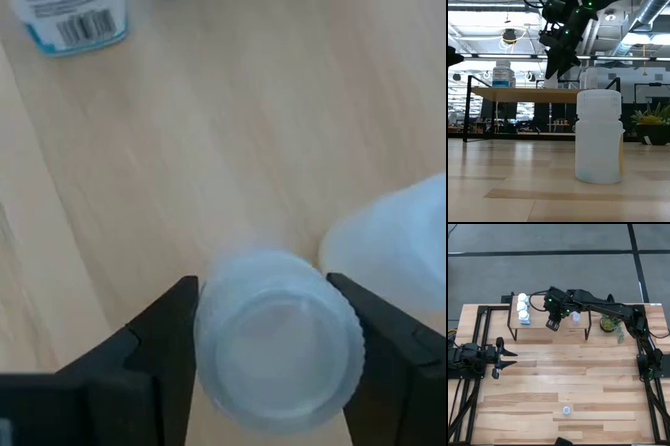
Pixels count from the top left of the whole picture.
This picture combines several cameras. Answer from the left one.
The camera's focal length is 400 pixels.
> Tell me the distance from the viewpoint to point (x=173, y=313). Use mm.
Along the camera's viewing axis, point (x=173, y=313) is 81 mm out.
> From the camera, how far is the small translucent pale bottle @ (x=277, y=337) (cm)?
The camera sees the small translucent pale bottle @ (x=277, y=337) at a depth of 7.8 cm.
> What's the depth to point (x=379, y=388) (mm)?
From the lens, point (x=379, y=388) is about 72 mm away.
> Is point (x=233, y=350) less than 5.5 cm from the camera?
no
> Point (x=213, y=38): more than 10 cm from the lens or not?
yes
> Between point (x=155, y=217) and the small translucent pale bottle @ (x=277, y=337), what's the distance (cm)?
The actual distance between point (x=155, y=217) and the small translucent pale bottle @ (x=277, y=337) is close to 8.0 cm.
